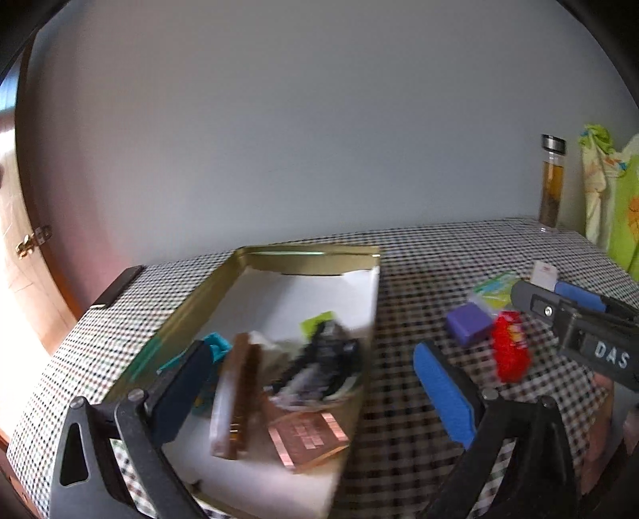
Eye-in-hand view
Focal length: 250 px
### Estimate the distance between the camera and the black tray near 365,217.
This image doesn't seem to have a black tray in it.

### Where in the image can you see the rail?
I don't see any rail in this image.

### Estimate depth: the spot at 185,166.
The depth is 41.9cm.

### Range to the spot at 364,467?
Maybe 12.6cm.

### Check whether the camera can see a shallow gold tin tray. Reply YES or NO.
YES

